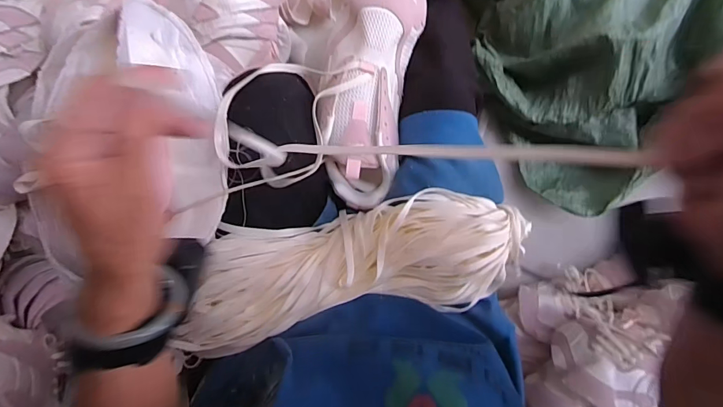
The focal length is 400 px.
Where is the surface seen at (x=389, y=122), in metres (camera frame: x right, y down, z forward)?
(0.032, -0.091, 0.449)

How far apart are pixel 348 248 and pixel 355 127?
13.2 cm

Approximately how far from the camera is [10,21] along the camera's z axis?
48.8cm

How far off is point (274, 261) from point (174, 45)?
0.224m

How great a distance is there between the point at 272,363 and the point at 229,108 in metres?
0.251

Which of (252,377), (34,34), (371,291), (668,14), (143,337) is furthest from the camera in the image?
(668,14)

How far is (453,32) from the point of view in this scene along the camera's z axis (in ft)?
1.757

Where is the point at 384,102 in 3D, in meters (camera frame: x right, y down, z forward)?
(0.025, -0.112, 0.440)

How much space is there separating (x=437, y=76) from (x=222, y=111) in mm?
265

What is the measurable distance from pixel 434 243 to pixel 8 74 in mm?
574

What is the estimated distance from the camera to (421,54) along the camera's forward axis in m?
0.516

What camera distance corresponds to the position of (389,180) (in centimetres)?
47.9

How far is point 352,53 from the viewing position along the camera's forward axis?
1.415ft

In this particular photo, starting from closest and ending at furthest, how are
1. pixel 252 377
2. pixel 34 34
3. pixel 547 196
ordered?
pixel 252 377, pixel 34 34, pixel 547 196

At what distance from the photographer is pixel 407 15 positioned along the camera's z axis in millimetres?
431

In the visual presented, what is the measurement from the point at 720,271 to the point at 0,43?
0.747 metres

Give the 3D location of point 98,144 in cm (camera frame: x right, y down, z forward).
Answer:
(-13.1, -2.9, 19.5)

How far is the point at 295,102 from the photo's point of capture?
1.400ft

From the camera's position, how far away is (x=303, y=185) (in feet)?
1.456

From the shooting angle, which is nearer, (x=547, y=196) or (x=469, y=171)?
(x=469, y=171)

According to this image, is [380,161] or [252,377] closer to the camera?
[252,377]

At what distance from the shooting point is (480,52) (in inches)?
28.40
